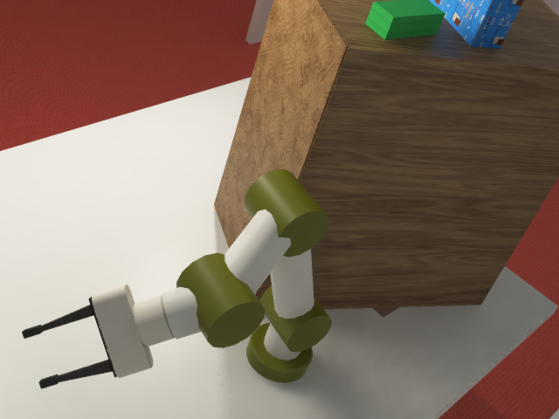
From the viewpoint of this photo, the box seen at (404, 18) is 1.25 m away.
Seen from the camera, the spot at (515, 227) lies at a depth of 1.60 m.
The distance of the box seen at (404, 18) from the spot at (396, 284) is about 0.56 m.
